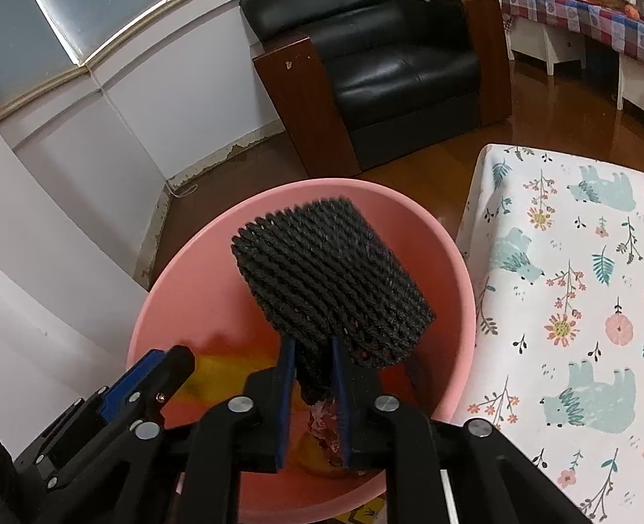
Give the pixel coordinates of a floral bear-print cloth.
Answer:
(609,287)

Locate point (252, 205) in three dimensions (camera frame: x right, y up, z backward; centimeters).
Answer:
(-5.5, 4.5, -23.8)

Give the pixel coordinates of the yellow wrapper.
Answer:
(221, 372)

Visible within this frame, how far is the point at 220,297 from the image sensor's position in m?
0.257

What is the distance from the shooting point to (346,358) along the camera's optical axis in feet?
0.338

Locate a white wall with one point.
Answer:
[37,247]

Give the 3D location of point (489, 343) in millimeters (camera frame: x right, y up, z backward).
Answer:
(88, -42, -140)

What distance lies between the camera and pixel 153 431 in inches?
2.44

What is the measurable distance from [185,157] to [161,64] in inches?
23.56

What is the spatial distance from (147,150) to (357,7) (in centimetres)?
136.9

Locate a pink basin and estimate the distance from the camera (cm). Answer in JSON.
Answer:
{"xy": [181, 282], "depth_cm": 23.1}

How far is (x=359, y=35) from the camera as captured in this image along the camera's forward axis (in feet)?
3.433

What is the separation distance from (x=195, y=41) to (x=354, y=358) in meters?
1.672

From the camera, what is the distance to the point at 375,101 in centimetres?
86.4

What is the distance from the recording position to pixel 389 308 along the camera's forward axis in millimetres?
140

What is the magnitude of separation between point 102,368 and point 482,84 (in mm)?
1530

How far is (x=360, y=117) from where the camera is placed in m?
0.905

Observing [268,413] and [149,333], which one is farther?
[149,333]

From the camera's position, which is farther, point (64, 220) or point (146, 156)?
point (146, 156)

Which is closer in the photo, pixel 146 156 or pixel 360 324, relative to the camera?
pixel 360 324

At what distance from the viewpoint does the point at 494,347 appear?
13.8 centimetres

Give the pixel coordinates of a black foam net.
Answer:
(335, 277)
